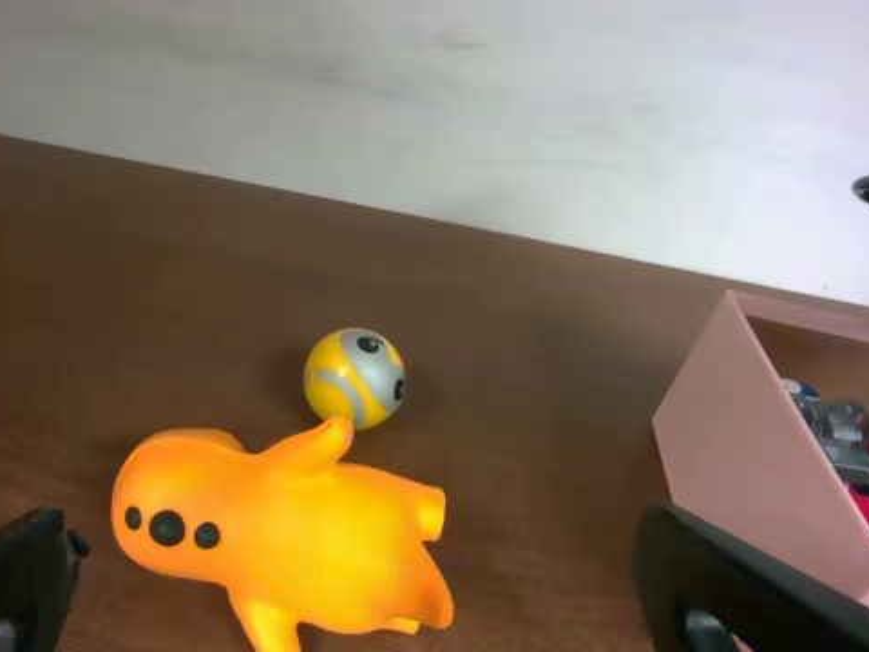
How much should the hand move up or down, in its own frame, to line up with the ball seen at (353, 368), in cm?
down 8.2 cm
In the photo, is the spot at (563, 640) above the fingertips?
no
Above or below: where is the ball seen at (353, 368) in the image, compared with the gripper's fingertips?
above
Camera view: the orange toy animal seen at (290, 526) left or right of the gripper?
left
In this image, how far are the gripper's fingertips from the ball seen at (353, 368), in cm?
21.2 cm
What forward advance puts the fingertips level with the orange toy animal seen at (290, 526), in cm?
9.0 cm
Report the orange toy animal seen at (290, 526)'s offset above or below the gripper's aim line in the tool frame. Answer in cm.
down 8.7 cm
